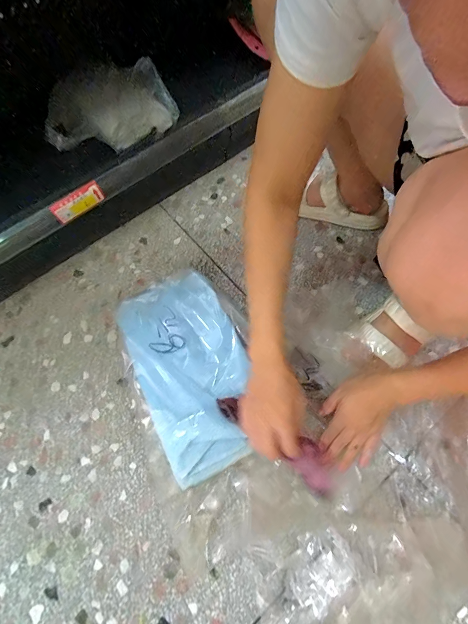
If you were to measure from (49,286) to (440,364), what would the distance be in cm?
74.5

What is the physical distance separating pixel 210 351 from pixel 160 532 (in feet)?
0.984

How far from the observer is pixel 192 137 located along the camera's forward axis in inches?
24.59

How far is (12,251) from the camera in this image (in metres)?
0.547

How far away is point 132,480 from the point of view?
509 mm

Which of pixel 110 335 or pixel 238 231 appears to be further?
pixel 238 231

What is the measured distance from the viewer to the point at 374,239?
0.659m

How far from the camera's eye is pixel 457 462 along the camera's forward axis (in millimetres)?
495

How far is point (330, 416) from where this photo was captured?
47.4cm

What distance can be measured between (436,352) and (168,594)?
0.609 m

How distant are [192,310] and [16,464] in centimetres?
41.3

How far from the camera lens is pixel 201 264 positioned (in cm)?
66.0

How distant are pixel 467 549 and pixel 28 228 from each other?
0.886m

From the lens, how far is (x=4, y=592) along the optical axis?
0.461 meters

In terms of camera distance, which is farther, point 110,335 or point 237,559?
point 110,335

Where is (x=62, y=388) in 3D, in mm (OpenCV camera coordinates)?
(-330, 147, 571)

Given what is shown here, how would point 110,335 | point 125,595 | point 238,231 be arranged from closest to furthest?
point 125,595 → point 110,335 → point 238,231

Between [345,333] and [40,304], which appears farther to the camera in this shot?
[40,304]

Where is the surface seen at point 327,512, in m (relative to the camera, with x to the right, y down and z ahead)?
(0.143, 0.306, 0.454)

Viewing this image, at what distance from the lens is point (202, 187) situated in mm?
749

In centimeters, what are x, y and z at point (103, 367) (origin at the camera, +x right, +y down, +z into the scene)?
(-25.5, 10.8, 58.3)

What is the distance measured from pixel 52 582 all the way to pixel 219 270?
23.60 inches

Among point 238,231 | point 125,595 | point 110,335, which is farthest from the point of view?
point 238,231
